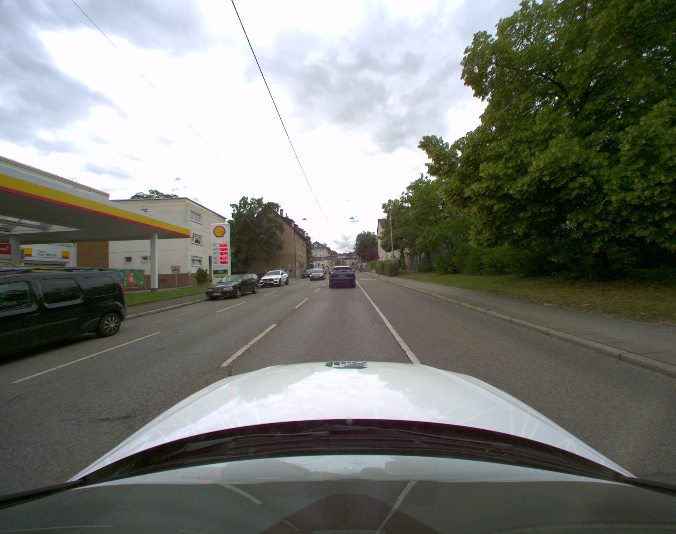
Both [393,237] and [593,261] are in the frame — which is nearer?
[593,261]

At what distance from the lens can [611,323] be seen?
209 inches

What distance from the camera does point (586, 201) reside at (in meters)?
7.32

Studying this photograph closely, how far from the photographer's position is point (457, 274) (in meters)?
20.9

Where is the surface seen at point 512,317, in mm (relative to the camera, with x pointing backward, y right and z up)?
(-6529, 4376, -1335)

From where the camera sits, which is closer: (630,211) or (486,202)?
(630,211)

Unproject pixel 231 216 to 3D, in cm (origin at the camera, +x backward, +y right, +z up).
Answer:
(-4711, -2069, 909)

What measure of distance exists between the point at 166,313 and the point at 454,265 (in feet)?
69.7

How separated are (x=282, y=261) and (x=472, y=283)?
43168 millimetres

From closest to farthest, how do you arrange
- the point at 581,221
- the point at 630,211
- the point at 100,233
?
the point at 630,211 → the point at 581,221 → the point at 100,233

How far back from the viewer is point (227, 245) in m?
24.2

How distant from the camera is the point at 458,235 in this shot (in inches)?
967

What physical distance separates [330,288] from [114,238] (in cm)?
1805

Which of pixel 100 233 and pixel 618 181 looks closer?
pixel 618 181

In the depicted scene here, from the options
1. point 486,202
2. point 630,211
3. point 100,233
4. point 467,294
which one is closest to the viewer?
point 630,211

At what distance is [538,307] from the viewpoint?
7378 millimetres

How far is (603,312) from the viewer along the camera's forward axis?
6274 millimetres

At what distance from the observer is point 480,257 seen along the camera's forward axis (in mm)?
17760

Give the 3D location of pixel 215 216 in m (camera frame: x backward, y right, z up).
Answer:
(-35.87, -18.12, 6.86)

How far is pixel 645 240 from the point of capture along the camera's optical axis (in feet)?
20.2

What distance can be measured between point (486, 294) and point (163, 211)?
32.8 m

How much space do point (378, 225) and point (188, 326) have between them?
6050 centimetres

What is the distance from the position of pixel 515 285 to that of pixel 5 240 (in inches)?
1365
